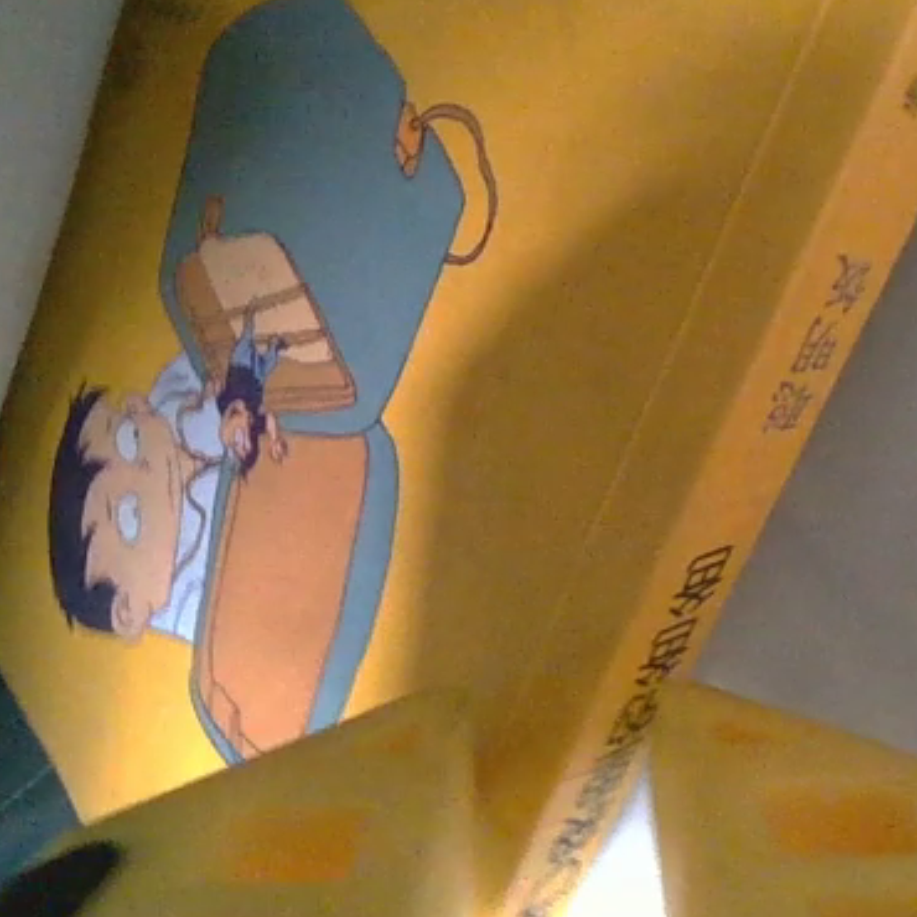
What translation, sideways and vertical only, points the jaws at the yellow cartoon book located at (568, 189) (centimetres)? Return JSON. Count right and up as positive.
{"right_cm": 0, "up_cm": 5}
Robot self-check: advance 3.6 centimeters in gripper direction; still short of the yellow cartoon book located at (568, 189)? Return JSON.
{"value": false}
